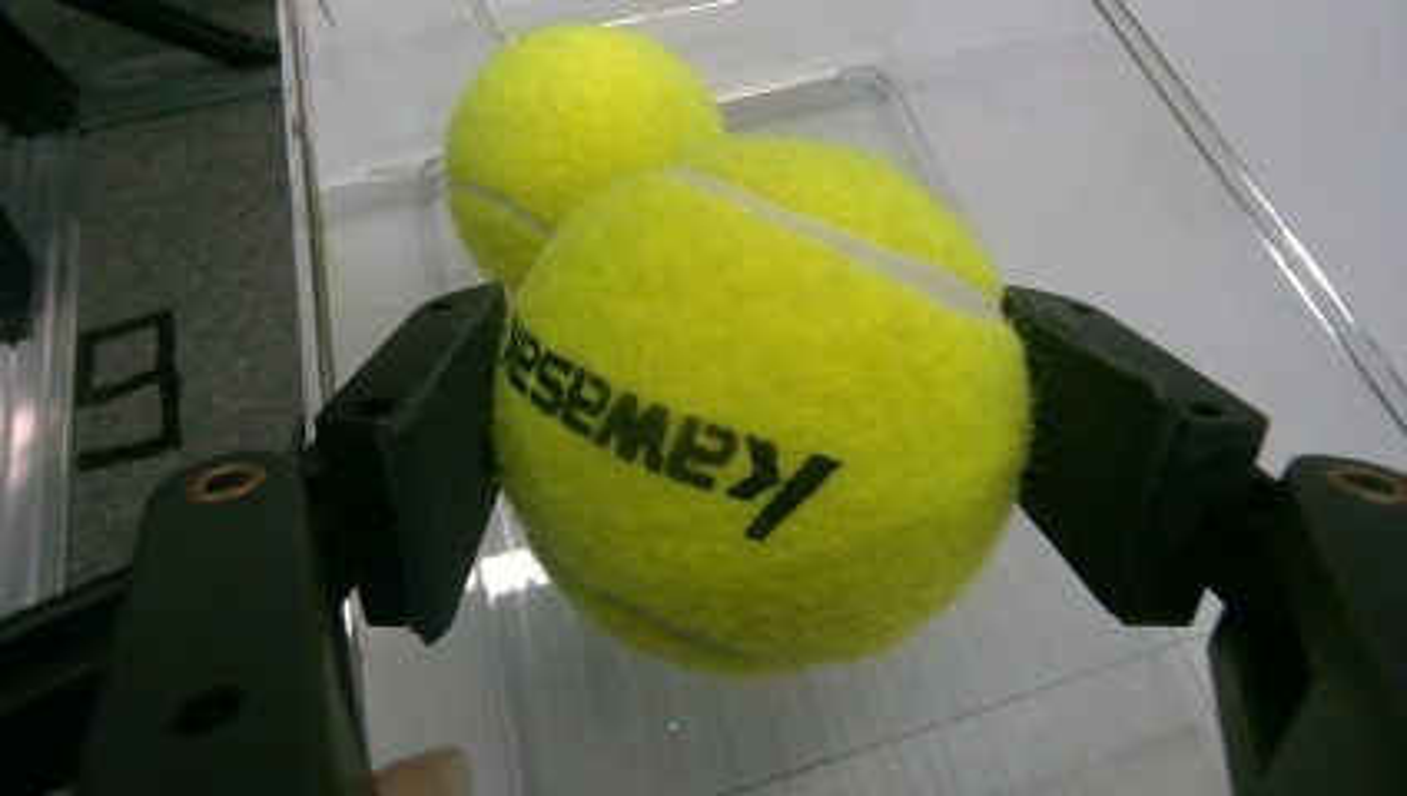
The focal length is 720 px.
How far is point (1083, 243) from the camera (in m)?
0.203
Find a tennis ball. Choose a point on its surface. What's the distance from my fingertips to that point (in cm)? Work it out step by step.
Where the fingertips would meet: pixel (734, 366), depth ~ 10.8 cm
Tennis ball: pixel (764, 402), depth ~ 7.8 cm
Forward = object depth - fingertip depth = 7.8 - 10.8 = -3.0 cm
Right of the fingertips ~ 0.2 cm
Down from the fingertips ~ 0.5 cm
Distance = sqrt(forward**2 + right**2 + down**2) = sqrt((-3.0)**2 + 0.2**2 + 0.5**2) = 3.0 cm
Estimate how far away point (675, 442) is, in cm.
8.1
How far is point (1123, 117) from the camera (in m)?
0.223
